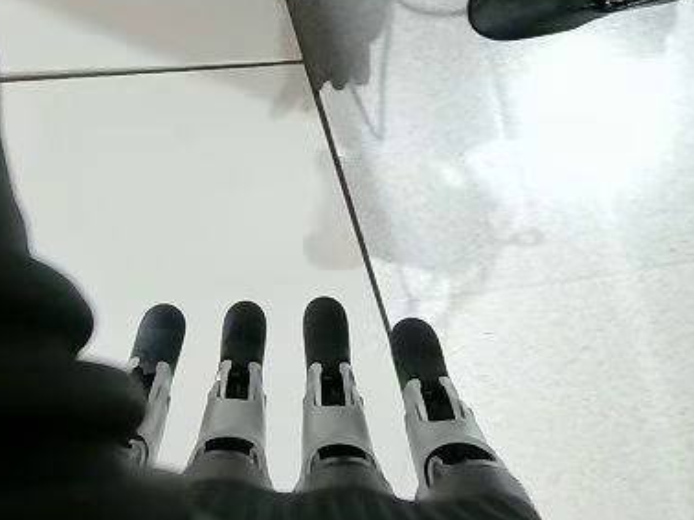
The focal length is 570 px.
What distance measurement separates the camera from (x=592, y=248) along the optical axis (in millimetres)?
614

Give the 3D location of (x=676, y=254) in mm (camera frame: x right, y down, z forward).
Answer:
(301, -10, 606)

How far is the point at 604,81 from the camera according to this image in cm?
56.4

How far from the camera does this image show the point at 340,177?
0.61 metres

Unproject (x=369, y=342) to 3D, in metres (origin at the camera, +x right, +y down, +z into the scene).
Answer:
(0.019, 0.074, 0.549)

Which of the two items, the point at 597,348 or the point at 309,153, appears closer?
the point at 309,153

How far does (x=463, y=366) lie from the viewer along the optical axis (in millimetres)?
663

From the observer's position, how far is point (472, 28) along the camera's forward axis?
0.56m

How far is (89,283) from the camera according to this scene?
21.5 cm

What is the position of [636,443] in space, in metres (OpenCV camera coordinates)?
(0.280, 0.177, 0.659)

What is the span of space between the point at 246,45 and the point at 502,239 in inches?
13.29

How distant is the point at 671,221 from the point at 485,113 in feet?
0.63

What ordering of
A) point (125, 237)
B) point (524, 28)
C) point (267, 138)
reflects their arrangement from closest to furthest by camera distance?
point (125, 237), point (267, 138), point (524, 28)

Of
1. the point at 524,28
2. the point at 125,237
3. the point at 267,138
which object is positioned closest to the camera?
the point at 125,237

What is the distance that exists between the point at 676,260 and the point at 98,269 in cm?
55.6

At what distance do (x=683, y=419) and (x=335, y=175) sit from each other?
0.42 m

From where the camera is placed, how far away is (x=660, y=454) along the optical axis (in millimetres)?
659

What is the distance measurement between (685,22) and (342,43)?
0.29m

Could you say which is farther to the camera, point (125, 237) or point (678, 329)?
point (678, 329)

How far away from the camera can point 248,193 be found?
36.6 centimetres

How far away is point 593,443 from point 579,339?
0.363ft

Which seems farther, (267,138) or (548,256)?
(548,256)

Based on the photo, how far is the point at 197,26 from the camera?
1.121ft
